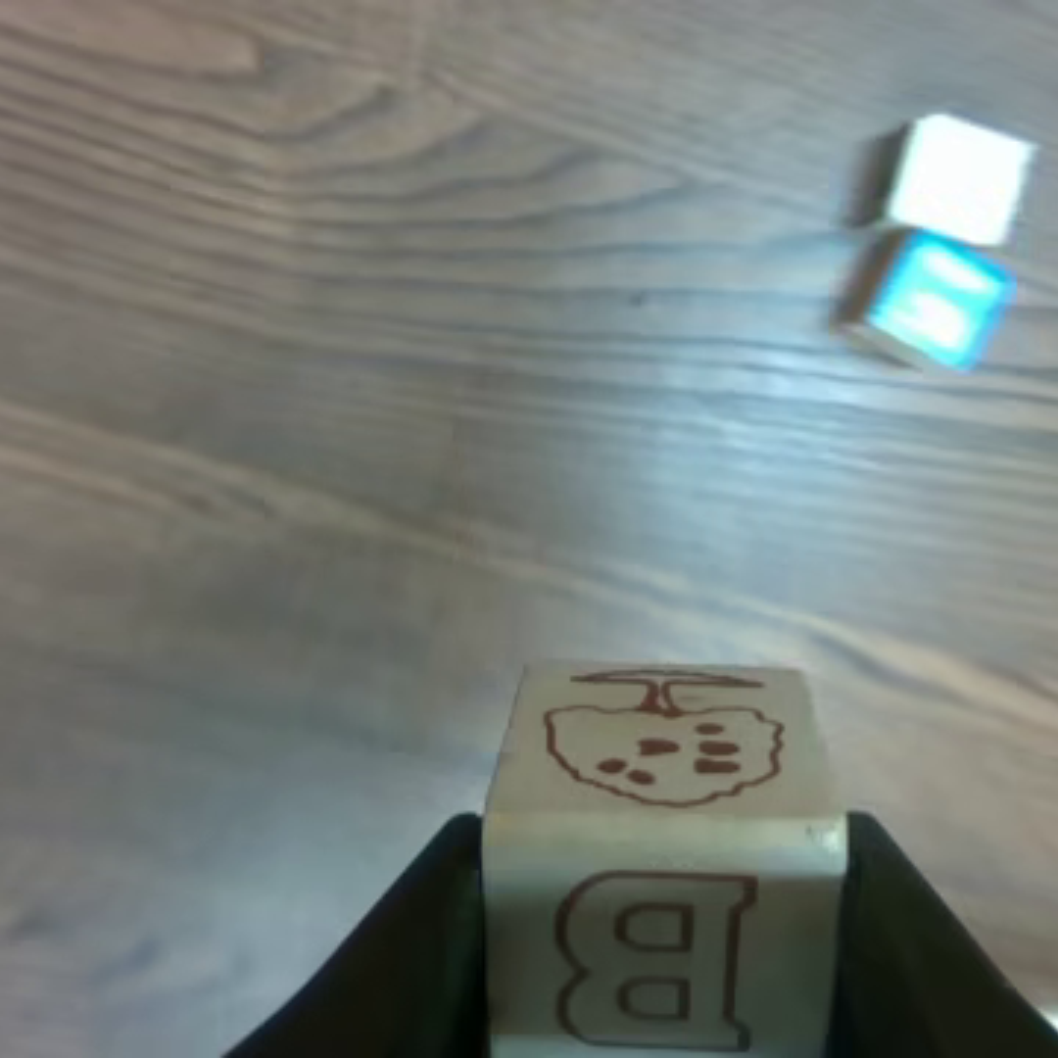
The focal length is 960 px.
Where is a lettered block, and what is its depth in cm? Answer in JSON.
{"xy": [662, 818], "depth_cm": 8.2}
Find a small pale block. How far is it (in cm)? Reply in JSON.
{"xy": [965, 163], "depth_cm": 26.8}
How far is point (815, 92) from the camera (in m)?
0.291
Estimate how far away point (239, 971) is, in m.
0.320
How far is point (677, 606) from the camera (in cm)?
31.2
